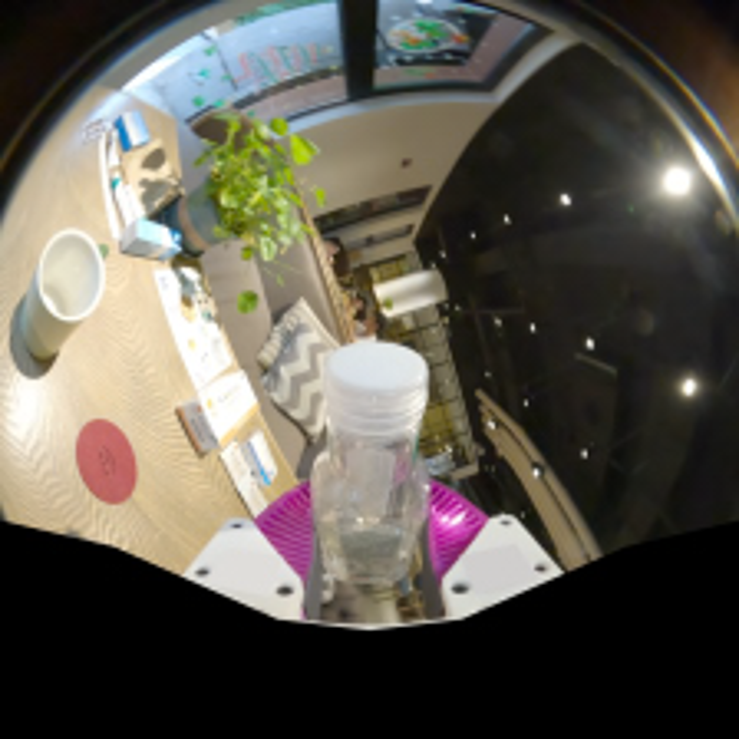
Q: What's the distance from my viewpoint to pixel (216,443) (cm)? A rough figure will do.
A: ~35cm.
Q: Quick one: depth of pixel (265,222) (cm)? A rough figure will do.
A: ~43cm.
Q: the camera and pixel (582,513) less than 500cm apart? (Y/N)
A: Y.
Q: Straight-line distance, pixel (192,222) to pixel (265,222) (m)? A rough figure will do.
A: ~0.13m.
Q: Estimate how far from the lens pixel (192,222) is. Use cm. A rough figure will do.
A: ~37cm.
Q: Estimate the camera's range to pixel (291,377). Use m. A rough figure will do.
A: ~1.19m.
